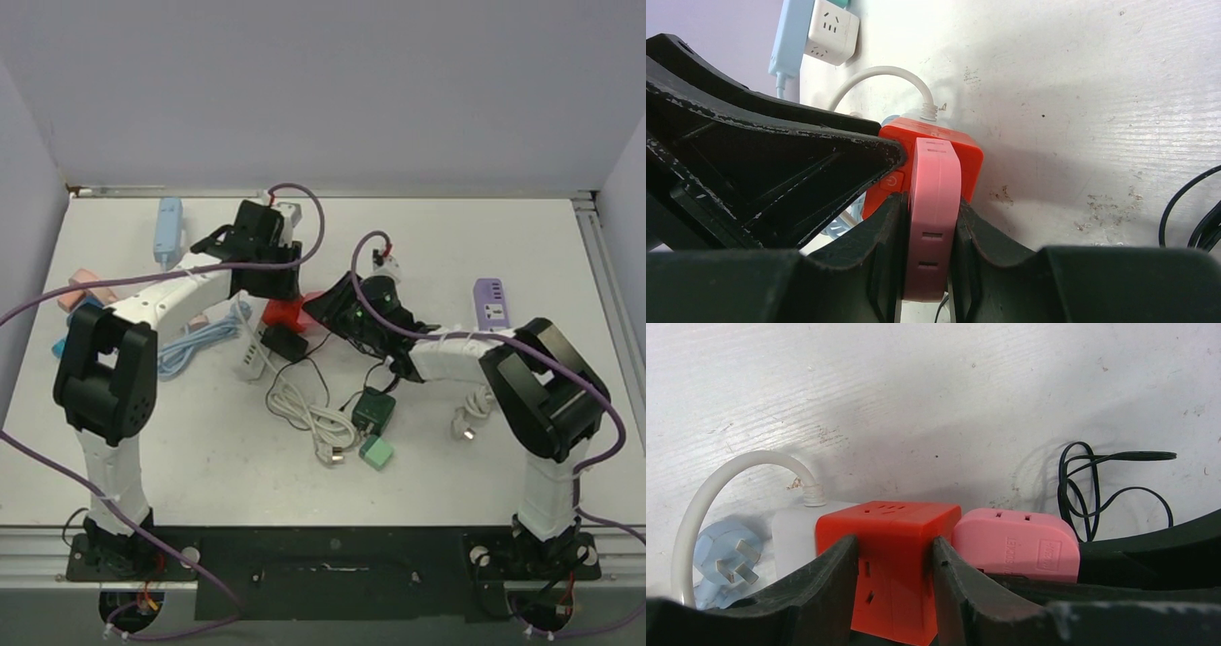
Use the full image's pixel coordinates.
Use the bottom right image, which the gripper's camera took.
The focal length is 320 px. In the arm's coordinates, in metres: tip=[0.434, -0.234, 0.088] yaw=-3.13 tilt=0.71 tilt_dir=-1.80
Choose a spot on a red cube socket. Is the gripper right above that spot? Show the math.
Red cube socket: pixel (904, 520)
Where the gripper would land: (893, 541)
Gap right in the image: about 0.004 m
Gap up in the image: about 0.011 m
Image right, in the arm's axes = (cos(yaw), sin(yaw)) = (cos(-3.13), sin(-3.13)) = (-1.000, -0.012)
Image up, in the arm's axes = (-sin(yaw), cos(yaw)) = (0.012, -1.000)
Move = gap right * image right + gap up * image up = 0.004 * (-1.000, -0.012) + 0.011 * (0.012, -1.000) = (-0.004, -0.011) m
Target = tip + move = (0.434, -0.234) + (-0.004, -0.011) = (0.430, -0.245) m
Distance to move = sqrt((-0.004)^2 + (-0.011)^2) = 0.012 m
Lined up (within 0.02 m)? 0.012 < 0.02, so yes
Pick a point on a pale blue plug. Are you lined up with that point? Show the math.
Pale blue plug: pixel (730, 564)
Where the gripper would land: (893, 541)
Gap right in the image: about -0.089 m
Gap up in the image: about -0.026 m
Image right, in the arm's axes = (cos(yaw), sin(yaw)) = (cos(-3.13), sin(-3.13)) = (-1.000, -0.012)
Image up, in the arm's axes = (-sin(yaw), cos(yaw)) = (0.012, -1.000)
Move = gap right * image right + gap up * image up = -0.089 * (-1.000, -0.012) + (-0.026) * (0.012, -1.000) = (0.089, 0.027) m
Target = tip + move = (0.434, -0.234) + (0.089, 0.027) = (0.523, -0.207) m
Distance to move = sqrt(0.089^2 + 0.027^2) = 0.093 m
Lined up (within 0.02 m)? 0.093 >= 0.02, so no
